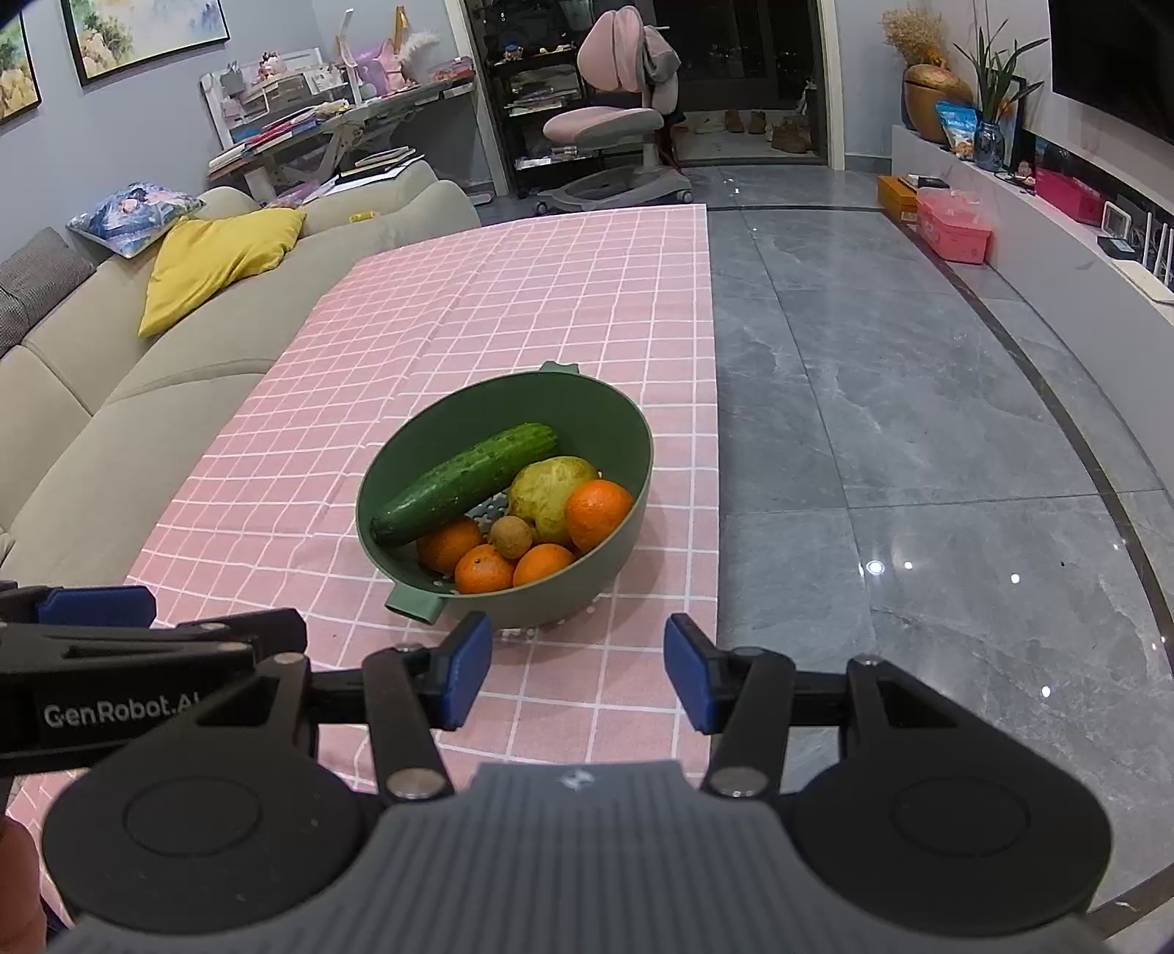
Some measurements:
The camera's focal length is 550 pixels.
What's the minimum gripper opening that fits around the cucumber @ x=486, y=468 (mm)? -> approx. 35 millimetres
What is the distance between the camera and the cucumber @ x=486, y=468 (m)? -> approx. 0.368 metres
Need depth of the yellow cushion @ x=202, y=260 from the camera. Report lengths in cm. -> approx. 107.9 centimetres
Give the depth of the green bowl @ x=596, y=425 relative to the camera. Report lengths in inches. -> approx. 15.4 inches
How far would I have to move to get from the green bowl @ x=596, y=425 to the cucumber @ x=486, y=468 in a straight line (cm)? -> approx. 8.5 centimetres
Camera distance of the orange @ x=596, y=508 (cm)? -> approx. 32.3 centimetres
